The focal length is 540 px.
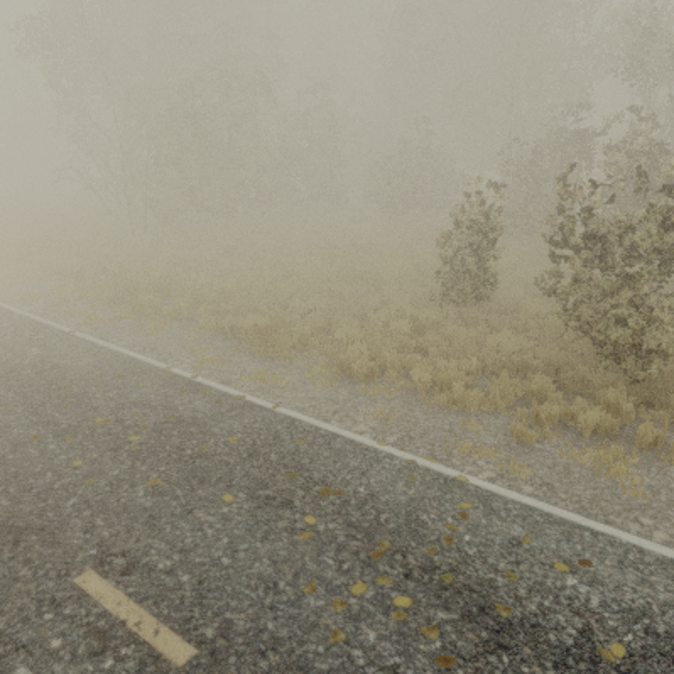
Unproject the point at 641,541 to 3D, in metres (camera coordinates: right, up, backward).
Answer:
(3.18, -2.14, -5.44)

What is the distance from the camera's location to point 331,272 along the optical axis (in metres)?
16.0

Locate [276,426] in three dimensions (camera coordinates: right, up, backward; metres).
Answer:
(-0.85, -1.29, -7.73)

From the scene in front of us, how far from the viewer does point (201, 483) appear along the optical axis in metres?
6.36

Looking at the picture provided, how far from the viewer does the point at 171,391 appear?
8836mm

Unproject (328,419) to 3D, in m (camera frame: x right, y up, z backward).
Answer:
(-0.11, -1.27, -8.20)

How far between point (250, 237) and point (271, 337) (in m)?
11.0

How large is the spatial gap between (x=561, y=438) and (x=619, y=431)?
99 centimetres

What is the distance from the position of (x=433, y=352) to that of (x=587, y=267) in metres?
3.14

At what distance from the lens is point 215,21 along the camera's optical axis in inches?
1102

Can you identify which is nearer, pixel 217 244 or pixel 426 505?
pixel 426 505

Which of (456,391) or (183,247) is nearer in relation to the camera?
(456,391)

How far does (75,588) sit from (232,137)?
2217cm

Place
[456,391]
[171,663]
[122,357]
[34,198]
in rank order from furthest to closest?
[34,198], [122,357], [456,391], [171,663]

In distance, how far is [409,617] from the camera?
4.51 meters

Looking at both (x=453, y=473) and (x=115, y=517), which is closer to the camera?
(x=115, y=517)

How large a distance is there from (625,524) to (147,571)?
16.6 ft

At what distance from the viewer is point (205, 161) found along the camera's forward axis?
2198cm

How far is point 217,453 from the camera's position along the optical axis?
7006 millimetres

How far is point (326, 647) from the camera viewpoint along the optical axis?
4249mm

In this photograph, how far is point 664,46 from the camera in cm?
1617

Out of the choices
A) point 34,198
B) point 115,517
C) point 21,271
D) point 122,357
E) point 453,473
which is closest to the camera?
point 115,517

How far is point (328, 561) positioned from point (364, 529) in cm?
59
